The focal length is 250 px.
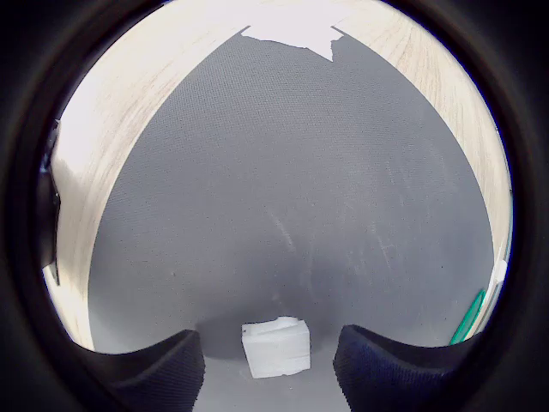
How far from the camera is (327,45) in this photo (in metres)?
0.082

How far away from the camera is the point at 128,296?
0.251ft

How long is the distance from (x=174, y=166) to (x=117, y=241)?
40mm

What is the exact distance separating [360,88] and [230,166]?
0.065 metres

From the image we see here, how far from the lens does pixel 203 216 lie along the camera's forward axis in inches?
3.14

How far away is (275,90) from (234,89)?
0.051 feet

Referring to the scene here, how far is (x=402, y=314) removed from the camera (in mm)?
95

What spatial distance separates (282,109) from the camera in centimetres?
8.1

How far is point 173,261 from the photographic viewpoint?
79 millimetres

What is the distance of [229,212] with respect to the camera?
0.266 ft

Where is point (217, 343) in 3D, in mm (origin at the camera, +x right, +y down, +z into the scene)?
(-25, 54, 83)

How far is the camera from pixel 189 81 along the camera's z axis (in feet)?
0.247

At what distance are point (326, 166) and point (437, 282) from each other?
0.095m

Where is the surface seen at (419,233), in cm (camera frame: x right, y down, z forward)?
(6.6, 0.9, 9.3)

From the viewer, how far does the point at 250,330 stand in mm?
81

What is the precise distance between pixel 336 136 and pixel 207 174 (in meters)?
0.049

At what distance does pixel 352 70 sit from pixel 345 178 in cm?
5.3

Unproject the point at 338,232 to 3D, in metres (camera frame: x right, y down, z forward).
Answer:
(0.022, 0.007, 0.087)
